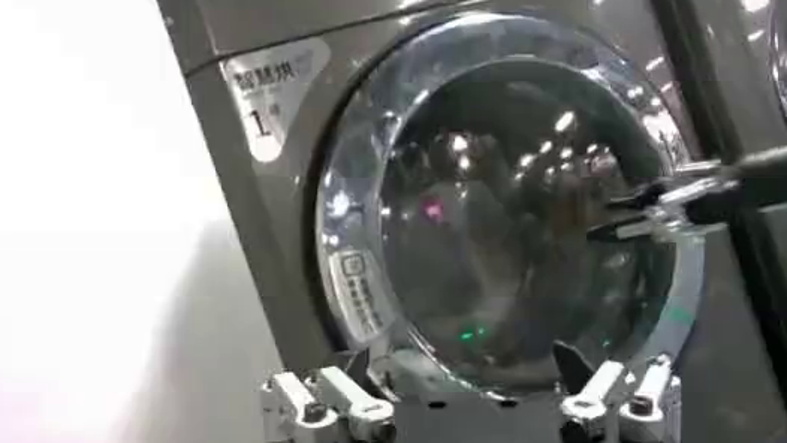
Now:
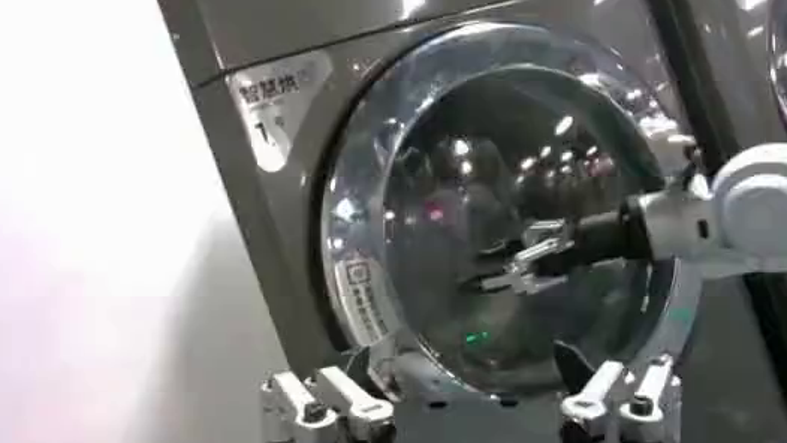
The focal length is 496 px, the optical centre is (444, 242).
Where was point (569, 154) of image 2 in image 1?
[569, 152]
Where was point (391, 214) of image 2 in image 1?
[387, 210]
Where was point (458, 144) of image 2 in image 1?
[456, 138]
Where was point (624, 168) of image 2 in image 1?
[625, 167]
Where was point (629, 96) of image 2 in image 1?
[631, 93]
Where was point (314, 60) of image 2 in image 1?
[311, 48]
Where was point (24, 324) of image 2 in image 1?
[12, 317]
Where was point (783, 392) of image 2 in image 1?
[782, 393]
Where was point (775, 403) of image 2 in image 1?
[775, 404]
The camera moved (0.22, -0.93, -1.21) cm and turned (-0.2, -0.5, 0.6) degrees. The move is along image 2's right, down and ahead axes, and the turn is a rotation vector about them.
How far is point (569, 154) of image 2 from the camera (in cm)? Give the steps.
In image 1: (569, 152)
Lens distortion: small
With the camera's turn undone = (569, 152) rotated by (0.2, 0.5, -0.6) degrees = (573, 149)
Shift in y = 149 - 154 = -5 px, too small to triangulate
Depth by eye ≈ 72.0 cm
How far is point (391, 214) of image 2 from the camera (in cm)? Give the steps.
In image 1: (387, 210)
Lens distortion: small
With the camera's turn undone = (387, 210) rotated by (0.2, 0.5, -0.6) degrees = (391, 209)
Shift in y = 209 - 214 = -5 px, too small to triangulate
Depth by eye ≈ 64.3 cm
